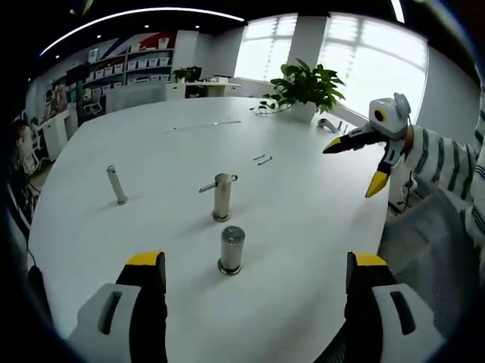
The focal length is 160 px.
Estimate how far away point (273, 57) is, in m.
2.537
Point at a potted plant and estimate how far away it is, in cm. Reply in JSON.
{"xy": [307, 91], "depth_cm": 66.5}
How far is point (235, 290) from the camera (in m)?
0.140
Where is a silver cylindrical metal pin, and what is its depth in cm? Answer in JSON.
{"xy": [233, 236], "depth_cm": 12.3}
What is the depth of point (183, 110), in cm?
62.8
